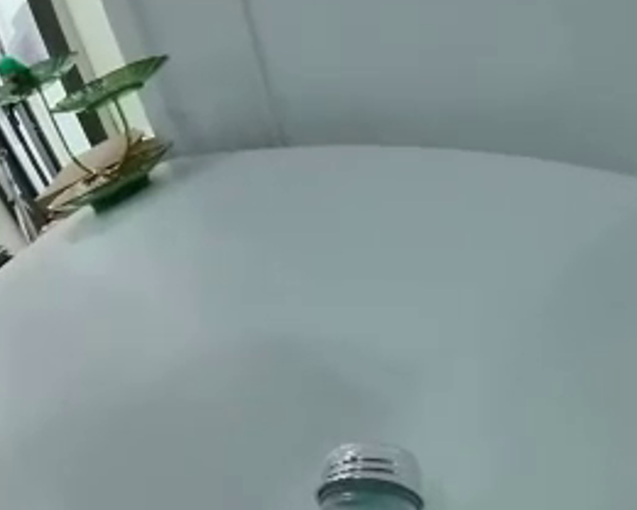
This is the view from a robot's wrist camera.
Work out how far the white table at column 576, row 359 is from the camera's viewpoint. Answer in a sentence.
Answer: The distance from the camera to the white table at column 576, row 359 is 15.6 centimetres.
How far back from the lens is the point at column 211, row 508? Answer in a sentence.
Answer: The camera sees the point at column 211, row 508 at a depth of 14.0 centimetres.
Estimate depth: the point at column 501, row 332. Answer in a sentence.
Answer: From the viewpoint of this photo, the point at column 501, row 332 is 18.5 centimetres away.
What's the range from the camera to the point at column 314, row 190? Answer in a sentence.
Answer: In camera coordinates, the point at column 314, row 190 has a depth of 41.3 centimetres.
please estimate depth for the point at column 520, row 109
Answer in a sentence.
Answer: From the viewpoint of this photo, the point at column 520, row 109 is 46.9 centimetres away.
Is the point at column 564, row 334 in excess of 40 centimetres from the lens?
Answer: no
